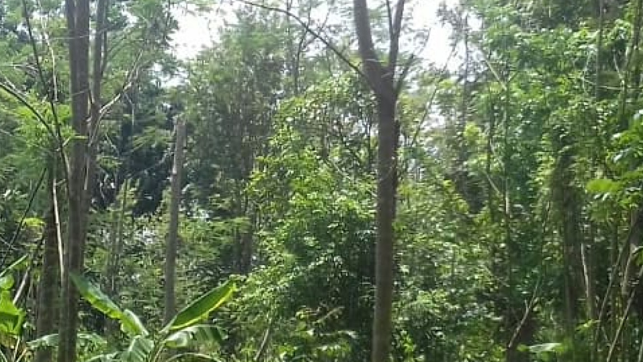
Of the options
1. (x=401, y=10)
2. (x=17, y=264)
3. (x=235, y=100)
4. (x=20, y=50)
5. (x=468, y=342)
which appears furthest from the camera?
(x=235, y=100)

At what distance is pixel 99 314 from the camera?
1827 centimetres

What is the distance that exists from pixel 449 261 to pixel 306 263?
177 cm

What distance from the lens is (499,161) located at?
10532 millimetres

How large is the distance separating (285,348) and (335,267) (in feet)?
5.96

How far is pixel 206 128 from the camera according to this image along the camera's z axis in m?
19.8

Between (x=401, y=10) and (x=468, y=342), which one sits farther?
(x=468, y=342)

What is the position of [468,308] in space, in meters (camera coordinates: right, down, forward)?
(1.77, 1.54, 11.21)

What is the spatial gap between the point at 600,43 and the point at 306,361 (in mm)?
4543

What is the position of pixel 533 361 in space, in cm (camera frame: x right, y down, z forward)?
(365, 311, 1596)

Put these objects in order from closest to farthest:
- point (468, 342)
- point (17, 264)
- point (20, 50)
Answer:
point (17, 264)
point (468, 342)
point (20, 50)

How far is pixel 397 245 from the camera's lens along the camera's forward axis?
11.2m

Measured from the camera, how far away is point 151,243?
1953 centimetres

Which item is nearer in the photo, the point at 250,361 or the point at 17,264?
the point at 17,264

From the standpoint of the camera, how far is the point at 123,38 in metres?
9.79

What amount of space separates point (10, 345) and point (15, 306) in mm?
375

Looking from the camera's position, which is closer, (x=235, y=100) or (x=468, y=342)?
(x=468, y=342)

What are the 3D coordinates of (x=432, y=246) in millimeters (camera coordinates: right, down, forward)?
(1334, 793, 11182)

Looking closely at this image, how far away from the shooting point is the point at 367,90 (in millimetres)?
14276

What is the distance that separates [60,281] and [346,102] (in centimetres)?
660

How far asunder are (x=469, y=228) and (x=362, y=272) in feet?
5.90

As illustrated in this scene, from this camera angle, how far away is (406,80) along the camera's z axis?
14434 mm

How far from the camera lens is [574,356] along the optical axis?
36.8 feet
